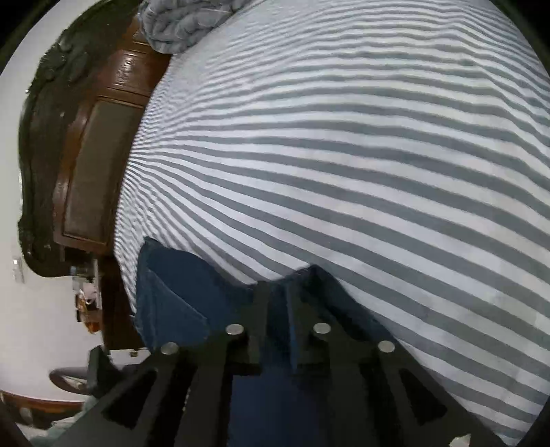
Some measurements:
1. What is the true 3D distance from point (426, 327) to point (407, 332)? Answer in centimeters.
1.2 cm
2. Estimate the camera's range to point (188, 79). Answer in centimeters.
40.9 cm
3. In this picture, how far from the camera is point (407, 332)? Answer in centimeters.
9.6 cm
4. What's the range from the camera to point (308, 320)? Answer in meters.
0.082 m
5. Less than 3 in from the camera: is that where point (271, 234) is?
no
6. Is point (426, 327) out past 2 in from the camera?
yes
